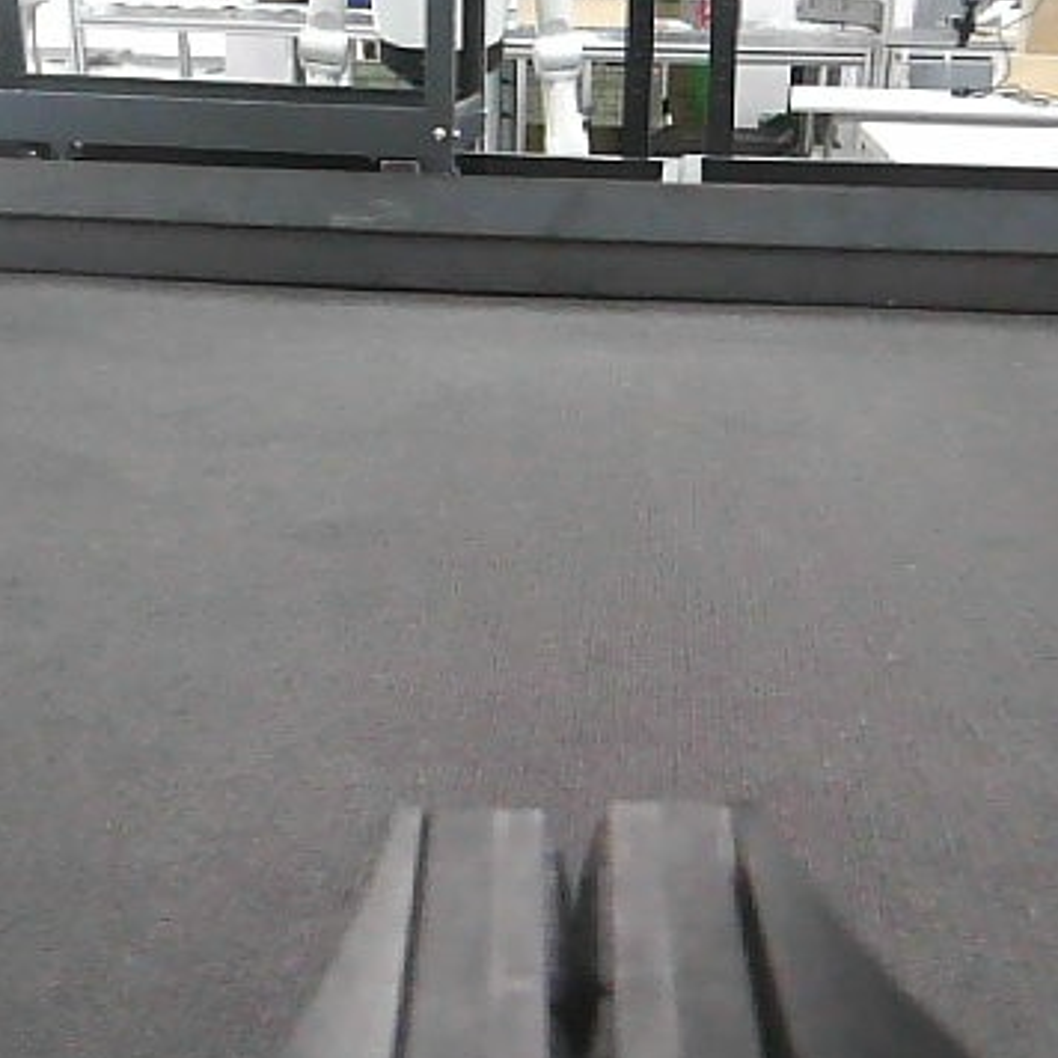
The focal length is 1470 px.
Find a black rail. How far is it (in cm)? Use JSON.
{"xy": [503, 209], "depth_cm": 100.0}
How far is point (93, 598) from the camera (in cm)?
54.0
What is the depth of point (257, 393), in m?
0.80
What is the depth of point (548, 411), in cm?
77.7
